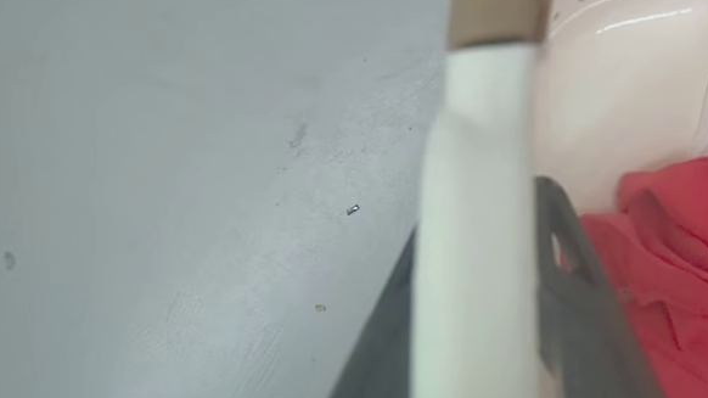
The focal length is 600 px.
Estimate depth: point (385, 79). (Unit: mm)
479 mm
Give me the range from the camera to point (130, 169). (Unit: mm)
529 mm
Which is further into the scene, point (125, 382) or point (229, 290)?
point (229, 290)
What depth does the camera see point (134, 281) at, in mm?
532 mm
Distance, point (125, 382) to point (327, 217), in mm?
174 mm
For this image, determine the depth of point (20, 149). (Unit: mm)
545 mm
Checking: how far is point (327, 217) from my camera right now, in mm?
497 mm
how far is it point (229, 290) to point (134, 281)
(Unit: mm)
77 mm
